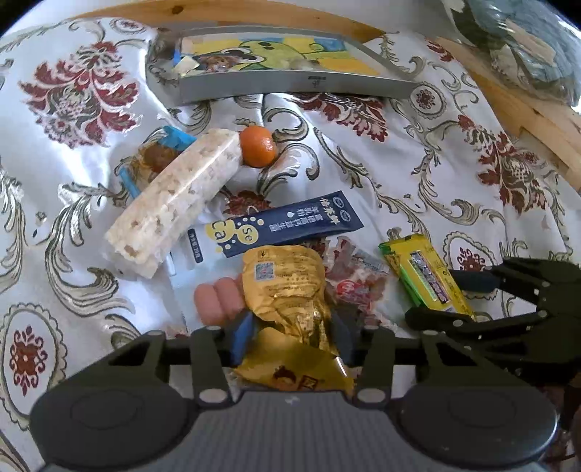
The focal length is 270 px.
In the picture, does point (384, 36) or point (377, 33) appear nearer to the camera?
point (384, 36)

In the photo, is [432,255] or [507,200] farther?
[507,200]

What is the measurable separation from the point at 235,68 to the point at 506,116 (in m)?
0.575

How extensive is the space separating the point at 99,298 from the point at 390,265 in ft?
0.723

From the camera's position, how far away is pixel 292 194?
0.781 feet

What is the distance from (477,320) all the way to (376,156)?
0.702ft

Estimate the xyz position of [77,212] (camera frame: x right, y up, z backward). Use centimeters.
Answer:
(-15.7, 2.9, -14.9)

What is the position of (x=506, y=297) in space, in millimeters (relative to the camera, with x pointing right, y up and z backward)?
(231, -49, -221)

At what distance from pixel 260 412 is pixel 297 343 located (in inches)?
3.15

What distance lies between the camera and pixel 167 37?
0.324 metres

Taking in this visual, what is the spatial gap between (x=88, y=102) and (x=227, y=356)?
30.0cm

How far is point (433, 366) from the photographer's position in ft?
0.221

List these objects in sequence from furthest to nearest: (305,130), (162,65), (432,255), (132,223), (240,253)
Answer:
(162,65)
(305,130)
(432,255)
(240,253)
(132,223)

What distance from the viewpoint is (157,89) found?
0.262 meters

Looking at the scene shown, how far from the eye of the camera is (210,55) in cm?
33.8

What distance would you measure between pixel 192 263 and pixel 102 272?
6.8cm

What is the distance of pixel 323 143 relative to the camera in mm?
250

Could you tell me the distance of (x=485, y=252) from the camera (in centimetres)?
23.8

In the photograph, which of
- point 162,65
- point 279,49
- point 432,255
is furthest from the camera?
point 279,49

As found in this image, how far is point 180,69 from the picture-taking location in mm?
228

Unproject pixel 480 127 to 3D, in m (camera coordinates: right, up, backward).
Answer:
(0.288, 0.191, -0.305)

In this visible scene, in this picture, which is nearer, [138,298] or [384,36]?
[138,298]

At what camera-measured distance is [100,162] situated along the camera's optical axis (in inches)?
7.68
